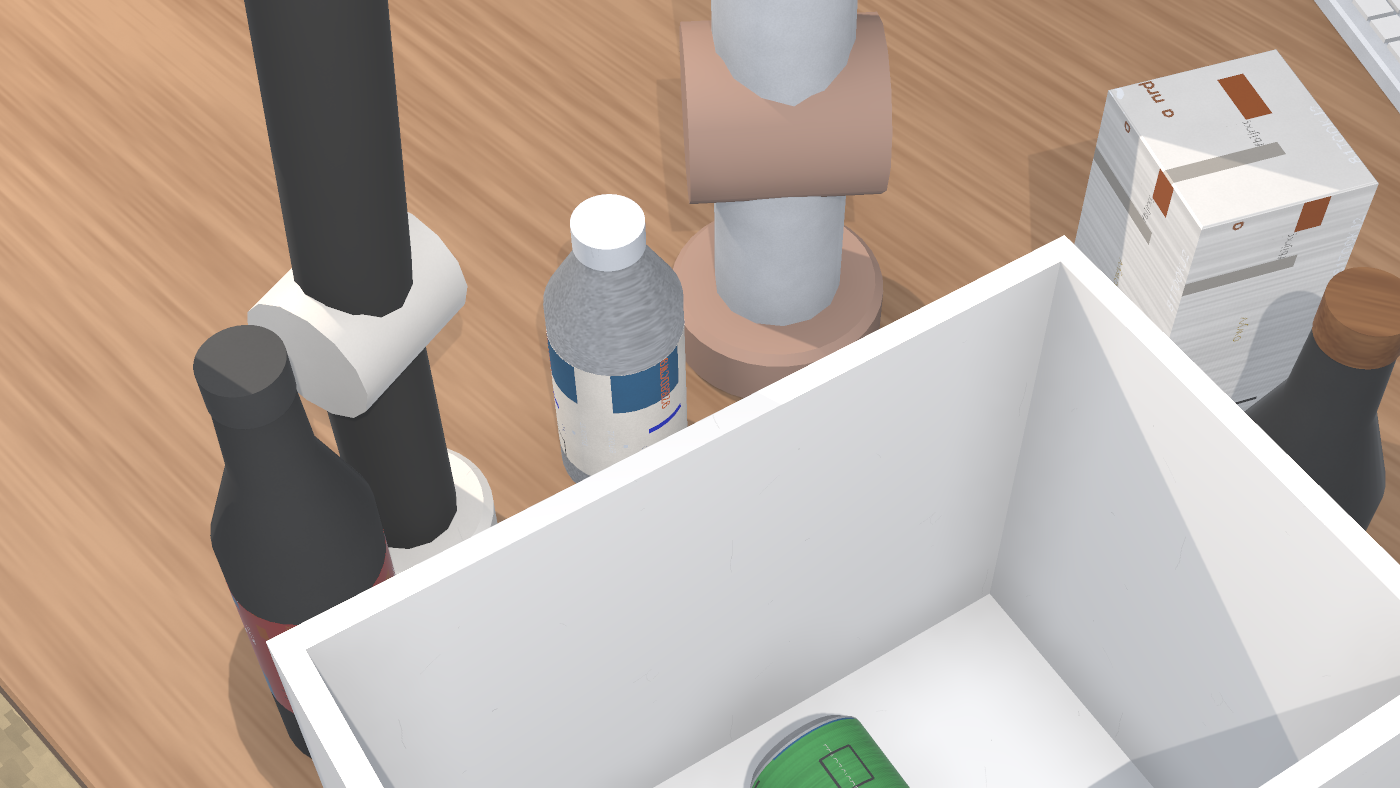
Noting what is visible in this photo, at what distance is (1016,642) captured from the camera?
0.790m

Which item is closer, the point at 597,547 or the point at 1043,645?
the point at 597,547

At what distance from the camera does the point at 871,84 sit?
751 mm

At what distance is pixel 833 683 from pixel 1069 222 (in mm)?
296

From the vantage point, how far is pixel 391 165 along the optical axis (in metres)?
0.613

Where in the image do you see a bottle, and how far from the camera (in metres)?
(614,339), 0.753 metres

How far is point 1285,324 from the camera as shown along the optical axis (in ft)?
2.387

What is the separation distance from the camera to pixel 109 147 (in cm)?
98.3

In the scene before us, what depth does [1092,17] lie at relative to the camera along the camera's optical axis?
1.036 metres

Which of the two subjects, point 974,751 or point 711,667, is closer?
point 711,667

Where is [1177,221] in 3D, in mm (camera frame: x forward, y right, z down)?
(677, 175, -63)

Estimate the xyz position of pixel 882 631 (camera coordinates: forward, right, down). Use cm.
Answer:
(76.9, 7.6, 9.9)

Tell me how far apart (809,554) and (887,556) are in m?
0.051

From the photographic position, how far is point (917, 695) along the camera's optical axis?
30.50 inches

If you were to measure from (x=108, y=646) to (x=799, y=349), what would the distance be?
0.331 meters

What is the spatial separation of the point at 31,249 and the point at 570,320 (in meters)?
0.343

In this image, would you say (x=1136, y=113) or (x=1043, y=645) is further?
(x=1043, y=645)

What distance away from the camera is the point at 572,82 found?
1.009 m
